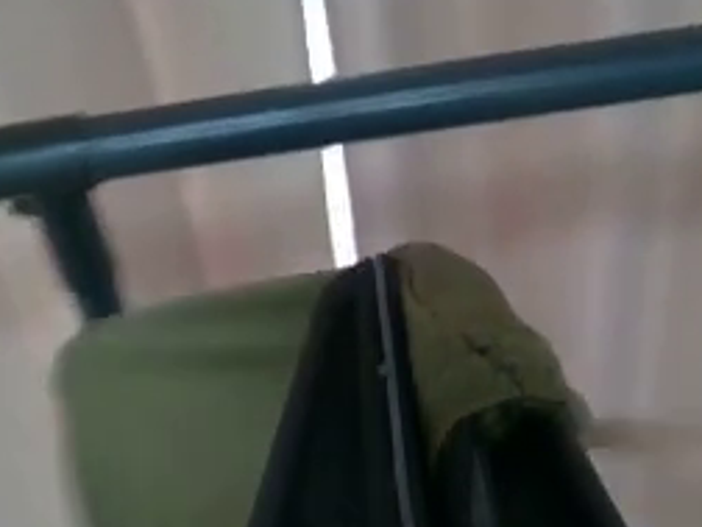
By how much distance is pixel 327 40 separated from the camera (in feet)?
1.886

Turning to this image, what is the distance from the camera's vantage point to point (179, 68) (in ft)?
2.043

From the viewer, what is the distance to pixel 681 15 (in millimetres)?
607

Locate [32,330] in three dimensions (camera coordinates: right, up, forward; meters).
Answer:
(-0.267, -0.055, 0.741)

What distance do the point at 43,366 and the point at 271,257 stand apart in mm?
233

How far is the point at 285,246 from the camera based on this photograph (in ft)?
2.235

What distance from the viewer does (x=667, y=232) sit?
72.5 cm

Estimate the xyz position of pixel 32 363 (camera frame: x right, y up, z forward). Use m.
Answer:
(-0.276, -0.086, 0.764)

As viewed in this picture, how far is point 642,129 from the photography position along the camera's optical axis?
0.650 m

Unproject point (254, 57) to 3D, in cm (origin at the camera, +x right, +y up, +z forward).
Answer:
(-6.3, 13.2, 58.8)

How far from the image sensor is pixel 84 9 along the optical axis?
1.940ft

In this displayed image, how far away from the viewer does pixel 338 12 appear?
56.9 centimetres

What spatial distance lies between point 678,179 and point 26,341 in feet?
1.767

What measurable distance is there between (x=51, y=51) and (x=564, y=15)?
1.085 ft

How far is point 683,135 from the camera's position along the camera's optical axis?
67.3cm
